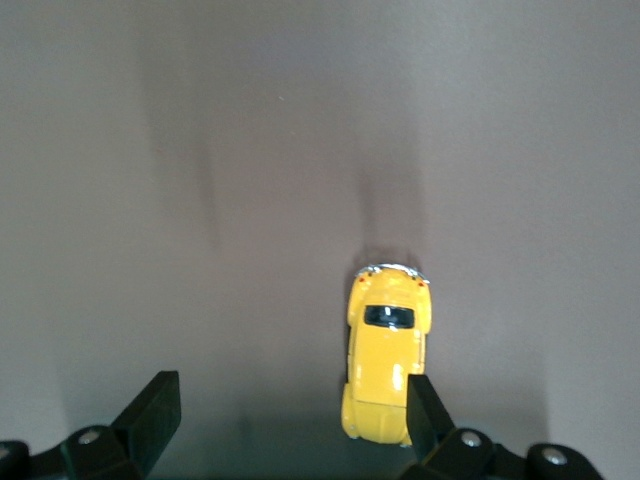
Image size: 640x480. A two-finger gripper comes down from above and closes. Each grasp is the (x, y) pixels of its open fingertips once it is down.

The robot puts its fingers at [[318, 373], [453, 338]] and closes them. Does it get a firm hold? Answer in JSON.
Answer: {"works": true}

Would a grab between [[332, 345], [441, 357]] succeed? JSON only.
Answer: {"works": true}

